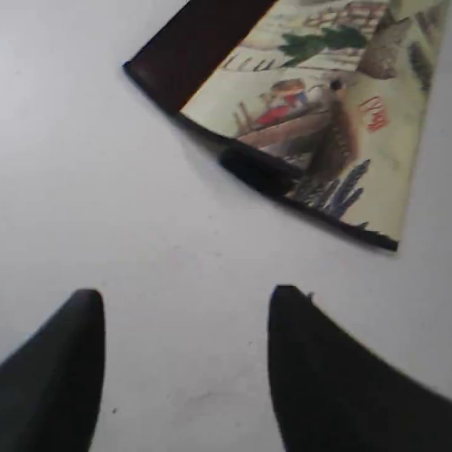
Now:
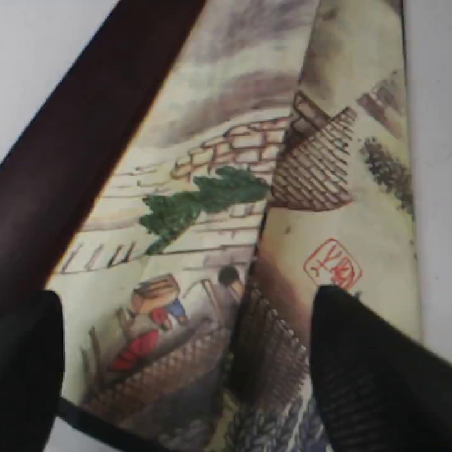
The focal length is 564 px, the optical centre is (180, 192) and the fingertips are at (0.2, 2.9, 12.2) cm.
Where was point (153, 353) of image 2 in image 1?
[285, 117]
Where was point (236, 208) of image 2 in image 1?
[348, 50]
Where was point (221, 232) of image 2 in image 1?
[336, 61]
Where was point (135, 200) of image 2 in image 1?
[276, 35]
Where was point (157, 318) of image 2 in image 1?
[289, 100]
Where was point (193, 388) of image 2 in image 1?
[307, 137]
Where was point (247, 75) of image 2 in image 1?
out of view
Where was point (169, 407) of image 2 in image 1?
[291, 145]
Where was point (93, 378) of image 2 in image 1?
[243, 125]
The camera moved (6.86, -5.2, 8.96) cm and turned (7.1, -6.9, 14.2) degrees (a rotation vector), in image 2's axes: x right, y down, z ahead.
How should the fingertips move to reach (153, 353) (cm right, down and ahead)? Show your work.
Same point in image 1: (285, 117)
Lens distortion: small
With the camera's turn undone = (285, 117) rotated by (-7.1, 6.9, -14.2) degrees = (341, 153)
Parallax in y = 153 - 353 = -200 px
Pixels from centre = 153 - 192 = -39 px
Depth = (focal length · move down - pixels from centre · move ahead) / parallax = (564 · (-5.2) - (-39) · 8.96) / (-200) = (-2932.8 - (-349.44)) / (-200) = -2583.36 / (-200) = 12.9 cm
Right of the camera = (x - centre x) · depth / focal length = (153 - 180) · 12.9 / 564 = -0.6 cm
Down from the camera = (y - centre y) · depth / focal length = (353 - 192) · 12.9 / 564 = 3.7 cm
Offset = (right, down, depth) - fingertips = (-0.6, 3.7, 12.9) - (0.2, 2.9, 12.2) = (-0.8, 0.8, 0.7) cm
Between the fingers? yes
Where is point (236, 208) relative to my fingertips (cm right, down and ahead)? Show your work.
Same point in image 1: (348, 50)
Lens distortion: small
With the camera's turn undone = (348, 50) rotated by (-7.1, 6.9, -14.2) degrees = (386, 72)
Parallax in x = 386 - 236 = 150 px
Pixels from centre = 386 - 180 = 206 px
Depth = (focal length · move right - pixels from centre · move ahead) / parallax = (564 · 6.86 - 206 · 8.96) / 150 = (3869.04 - 1845.76) / 150 = 2023.28 / 150 = 13.5 cm
Right of the camera = (x - centre x) · depth / focal length = (236 - 180) · 13.5 / 564 = 1.3 cm
Down from the camera = (y - centre y) · depth / focal length = (208 - 192) · 13.5 / 564 = 0.4 cm
Offset = (right, down, depth) - fingertips = (1.3, 0.4, 13.5) - (0.2, 2.9, 12.2) = (1.1, -2.5, 1.3) cm
Between the fingers? no
